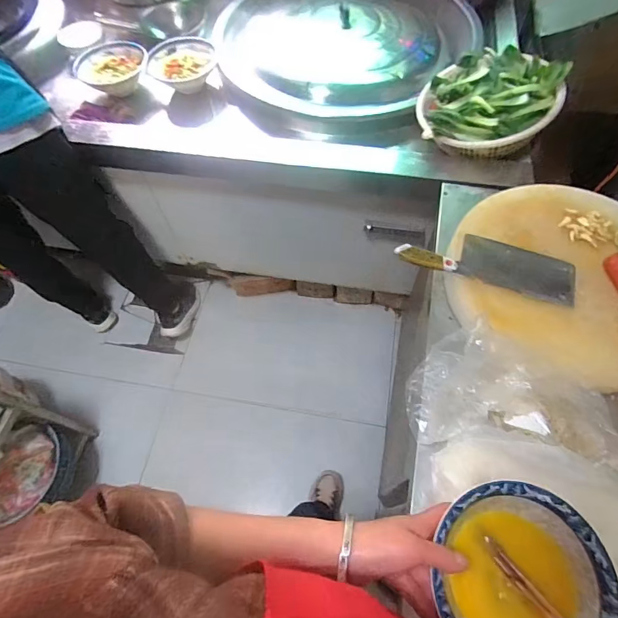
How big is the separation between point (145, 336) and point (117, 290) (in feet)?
0.726

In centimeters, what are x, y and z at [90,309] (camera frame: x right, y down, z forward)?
(-84.7, 0.1, 154.2)

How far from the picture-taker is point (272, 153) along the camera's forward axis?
113.5 centimetres

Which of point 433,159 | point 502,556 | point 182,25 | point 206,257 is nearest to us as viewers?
point 502,556

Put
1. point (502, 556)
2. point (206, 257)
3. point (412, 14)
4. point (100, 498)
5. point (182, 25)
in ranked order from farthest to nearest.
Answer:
1. point (206, 257)
2. point (182, 25)
3. point (412, 14)
4. point (502, 556)
5. point (100, 498)

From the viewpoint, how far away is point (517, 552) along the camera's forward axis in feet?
1.229

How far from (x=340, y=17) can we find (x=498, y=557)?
1316mm

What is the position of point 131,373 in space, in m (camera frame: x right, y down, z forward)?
(-0.725, 0.264, 1.622)

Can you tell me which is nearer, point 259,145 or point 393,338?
point 259,145

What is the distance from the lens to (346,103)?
1.144 meters

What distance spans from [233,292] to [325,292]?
38.2cm

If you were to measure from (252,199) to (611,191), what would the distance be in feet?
4.320

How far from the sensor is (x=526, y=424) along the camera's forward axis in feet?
1.979

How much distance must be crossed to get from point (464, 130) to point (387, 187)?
0.557 meters

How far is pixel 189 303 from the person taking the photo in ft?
5.214

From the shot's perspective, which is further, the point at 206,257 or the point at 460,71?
the point at 206,257

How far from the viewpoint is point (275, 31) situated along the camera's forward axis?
46.03 inches

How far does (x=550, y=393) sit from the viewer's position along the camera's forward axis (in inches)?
23.43

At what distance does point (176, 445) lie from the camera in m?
1.419

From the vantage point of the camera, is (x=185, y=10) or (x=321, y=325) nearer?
(x=185, y=10)

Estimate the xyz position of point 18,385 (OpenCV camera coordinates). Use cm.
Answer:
(-96.7, 25.4, 132.0)

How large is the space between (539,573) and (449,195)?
2.416 feet

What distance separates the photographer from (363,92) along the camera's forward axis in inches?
44.61
